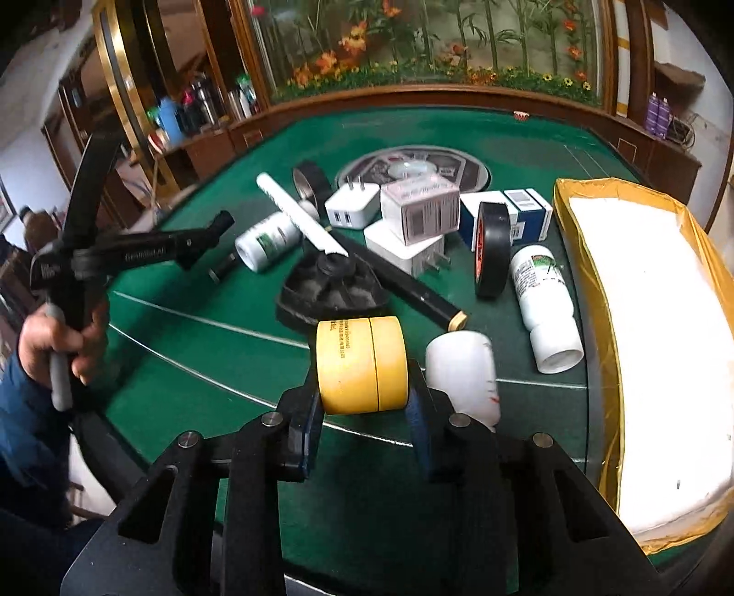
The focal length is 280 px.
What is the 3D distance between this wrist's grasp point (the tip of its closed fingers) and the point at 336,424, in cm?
4.0

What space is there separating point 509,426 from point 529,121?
640mm

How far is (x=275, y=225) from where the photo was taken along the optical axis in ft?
0.792

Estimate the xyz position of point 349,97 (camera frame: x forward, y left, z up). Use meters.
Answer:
(1.091, 0.063, 0.957)

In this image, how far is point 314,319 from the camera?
0.162m

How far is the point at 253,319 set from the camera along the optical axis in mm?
209

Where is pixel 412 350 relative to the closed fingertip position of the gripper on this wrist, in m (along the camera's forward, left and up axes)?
(0.039, -0.029, 0.006)

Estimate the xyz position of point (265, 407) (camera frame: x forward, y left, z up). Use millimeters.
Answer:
(160, 60, -66)

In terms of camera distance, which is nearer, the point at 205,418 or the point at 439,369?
the point at 439,369

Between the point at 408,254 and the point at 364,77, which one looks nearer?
the point at 408,254

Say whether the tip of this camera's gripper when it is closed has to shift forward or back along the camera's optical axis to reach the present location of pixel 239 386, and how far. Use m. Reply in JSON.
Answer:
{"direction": "forward", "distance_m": 0.042}

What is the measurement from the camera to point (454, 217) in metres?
0.192

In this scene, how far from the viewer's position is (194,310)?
0.230 meters

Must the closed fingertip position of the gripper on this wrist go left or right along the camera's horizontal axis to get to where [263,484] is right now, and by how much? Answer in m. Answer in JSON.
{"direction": "left", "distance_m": 0.024}

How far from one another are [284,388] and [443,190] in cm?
16.6

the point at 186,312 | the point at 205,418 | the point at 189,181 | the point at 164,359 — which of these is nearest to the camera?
the point at 205,418

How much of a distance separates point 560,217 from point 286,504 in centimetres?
28.7

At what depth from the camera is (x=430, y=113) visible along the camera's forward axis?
1.730ft

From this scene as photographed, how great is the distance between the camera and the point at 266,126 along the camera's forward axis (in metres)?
1.282

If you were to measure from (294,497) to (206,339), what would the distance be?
0.143 meters

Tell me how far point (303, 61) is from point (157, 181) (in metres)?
1.410

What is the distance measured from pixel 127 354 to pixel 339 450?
0.236 metres

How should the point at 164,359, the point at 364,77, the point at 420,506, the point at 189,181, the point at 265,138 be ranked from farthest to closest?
the point at 189,181, the point at 364,77, the point at 265,138, the point at 164,359, the point at 420,506

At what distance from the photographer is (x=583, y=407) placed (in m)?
0.118

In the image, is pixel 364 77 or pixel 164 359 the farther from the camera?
pixel 364 77

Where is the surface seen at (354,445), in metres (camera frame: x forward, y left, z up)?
(0.137, 0.004, -0.077)

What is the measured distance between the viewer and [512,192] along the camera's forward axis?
0.670 ft
